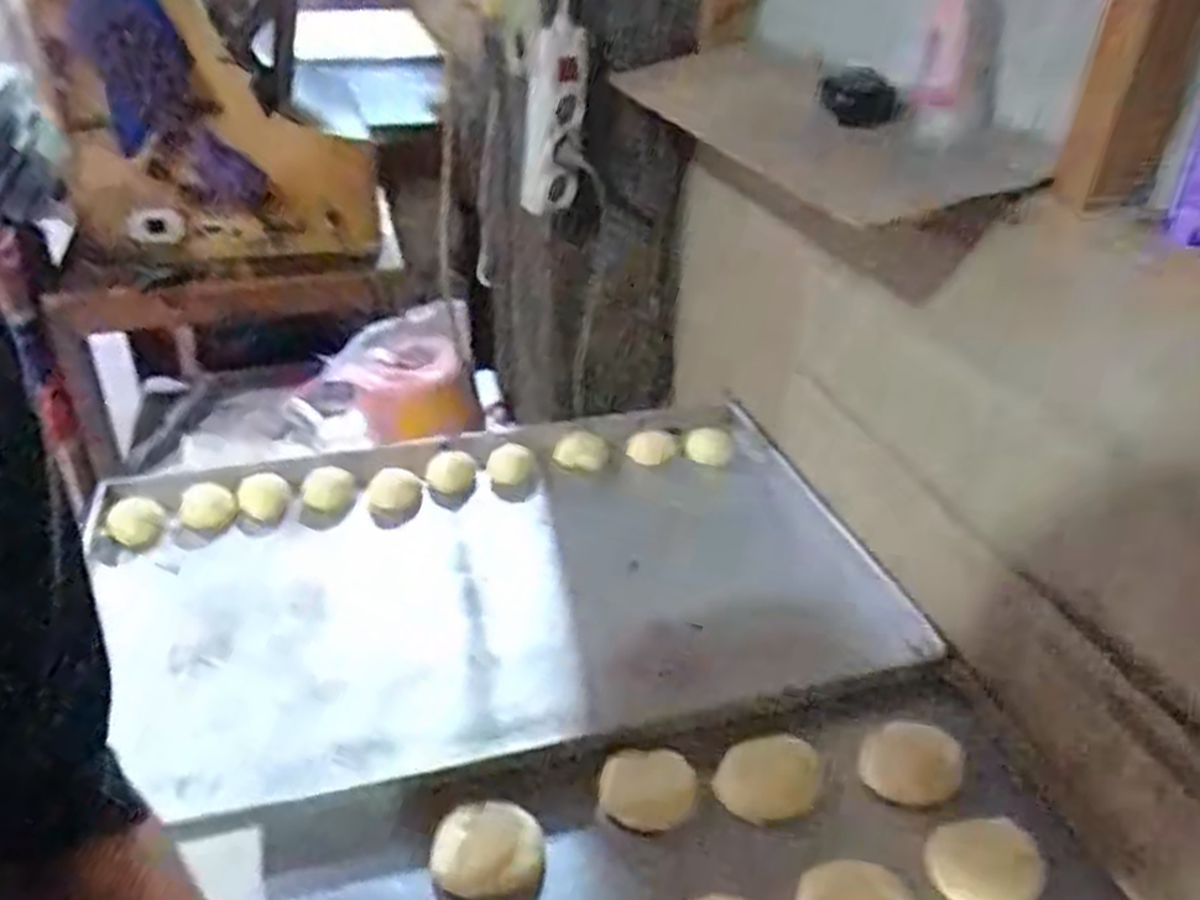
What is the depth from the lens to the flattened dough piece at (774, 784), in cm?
73.3
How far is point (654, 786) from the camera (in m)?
0.72
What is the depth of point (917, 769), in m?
0.74
